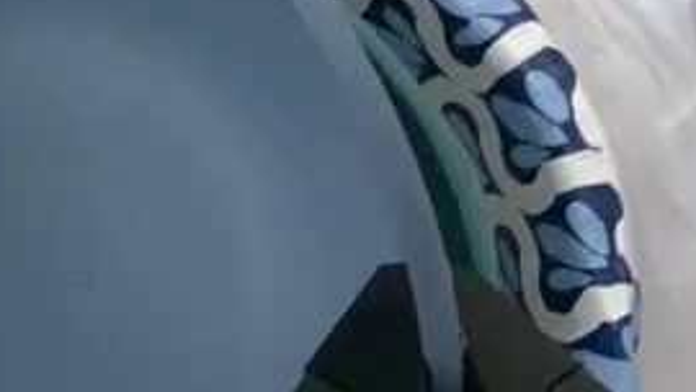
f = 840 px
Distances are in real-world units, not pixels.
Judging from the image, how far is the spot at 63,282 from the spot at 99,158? 2.3 cm
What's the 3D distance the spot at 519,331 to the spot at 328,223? 4.0 cm
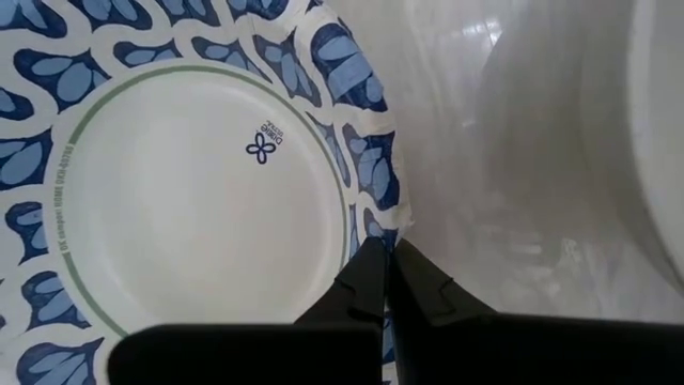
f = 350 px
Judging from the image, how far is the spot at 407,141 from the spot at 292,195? 5.8 cm
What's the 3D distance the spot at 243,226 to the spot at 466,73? 11.7 cm
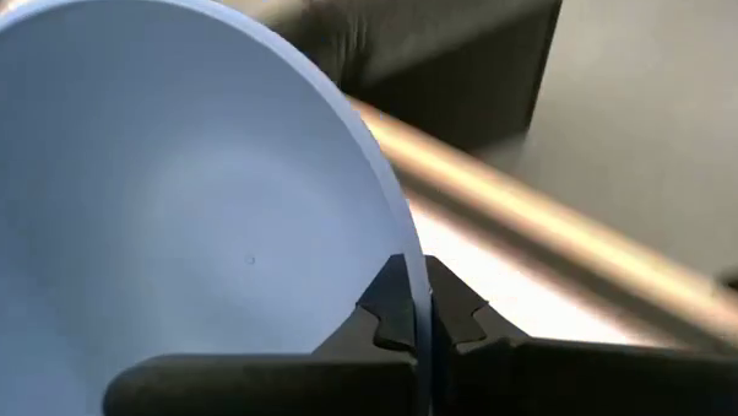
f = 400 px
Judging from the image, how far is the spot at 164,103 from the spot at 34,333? 9.5 cm
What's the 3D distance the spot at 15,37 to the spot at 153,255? 8.1 cm
